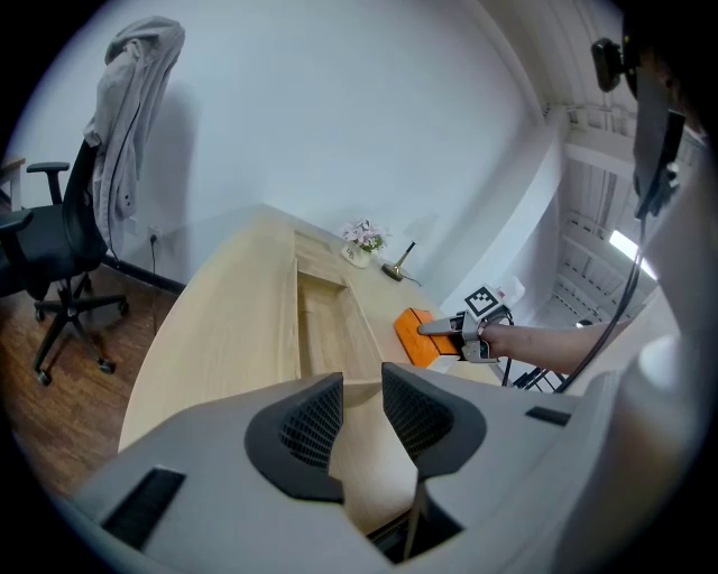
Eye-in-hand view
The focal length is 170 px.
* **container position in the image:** (324,318)
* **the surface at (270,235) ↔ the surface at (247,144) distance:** 0.518 metres
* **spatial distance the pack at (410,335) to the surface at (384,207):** 0.783 metres
